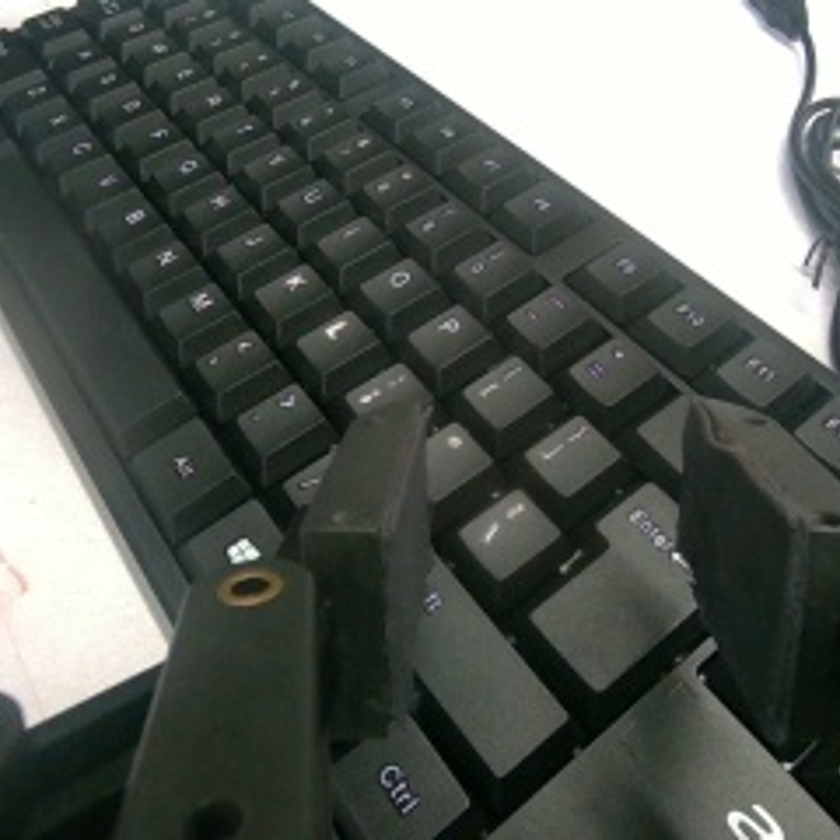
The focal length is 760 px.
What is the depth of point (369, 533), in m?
0.072
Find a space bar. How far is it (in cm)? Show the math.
Pixel: (127, 383)
Edge pixels: (43, 320), (108, 279)
Size in the image = √((108 - 43)² + (320 - 279)²) = 77 px
Real size ≈ 1.7 cm
Depth = focal length · real size / size in the image = 760 · 1.7 / 77 = 16.8 cm
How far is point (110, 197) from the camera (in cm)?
19.2
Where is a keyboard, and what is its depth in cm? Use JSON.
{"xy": [274, 250], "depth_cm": 17.6}
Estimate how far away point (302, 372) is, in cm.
15.9
